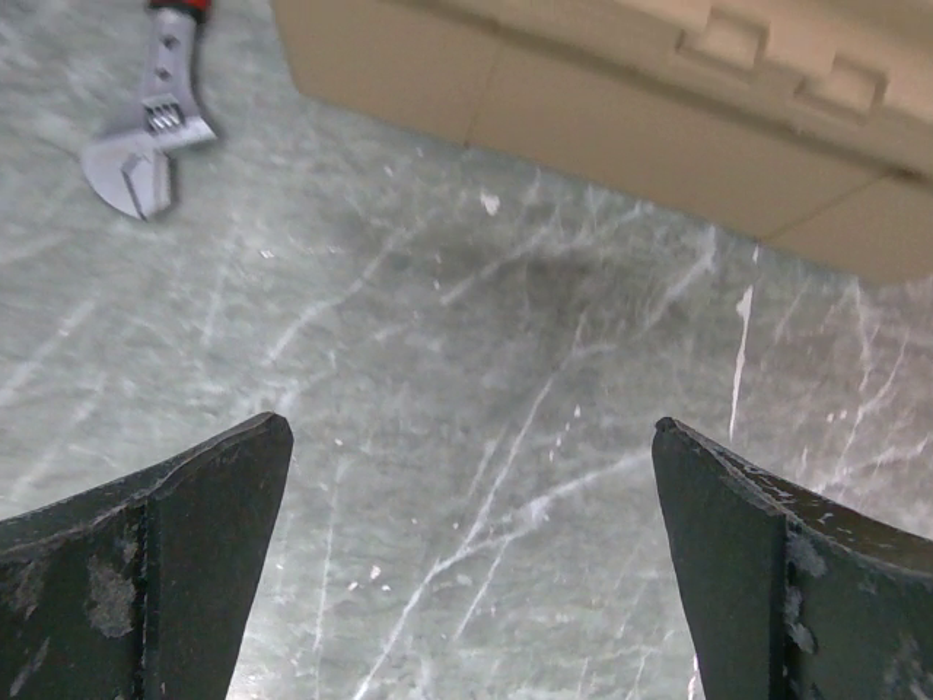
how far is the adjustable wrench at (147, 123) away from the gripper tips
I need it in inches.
11.6

